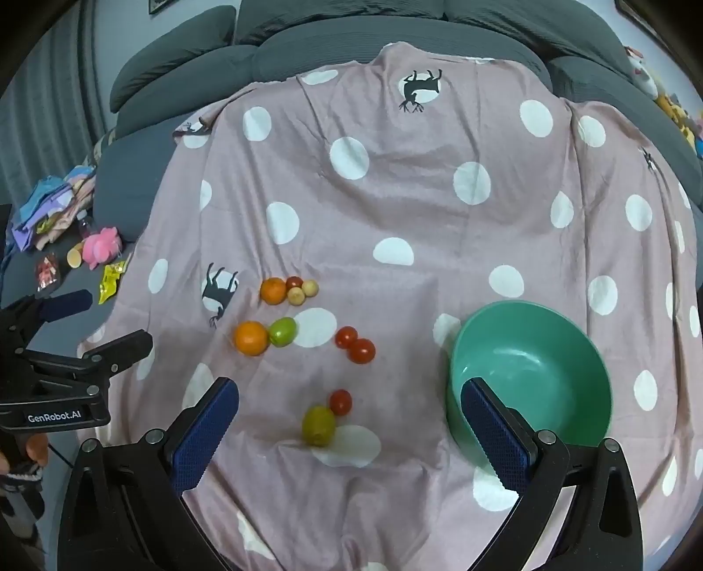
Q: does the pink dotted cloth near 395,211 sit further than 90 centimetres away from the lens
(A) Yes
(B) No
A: B
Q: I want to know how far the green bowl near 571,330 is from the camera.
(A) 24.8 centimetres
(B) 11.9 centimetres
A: A
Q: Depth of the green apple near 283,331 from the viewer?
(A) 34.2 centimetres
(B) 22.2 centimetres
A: A
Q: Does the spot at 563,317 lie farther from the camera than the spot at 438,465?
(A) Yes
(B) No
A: A
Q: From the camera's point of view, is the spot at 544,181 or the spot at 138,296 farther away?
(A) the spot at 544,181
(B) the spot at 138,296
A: B
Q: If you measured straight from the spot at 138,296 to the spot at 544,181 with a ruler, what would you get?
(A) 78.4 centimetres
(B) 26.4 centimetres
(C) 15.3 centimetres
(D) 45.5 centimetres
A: A
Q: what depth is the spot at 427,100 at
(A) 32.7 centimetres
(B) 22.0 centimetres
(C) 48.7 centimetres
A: A
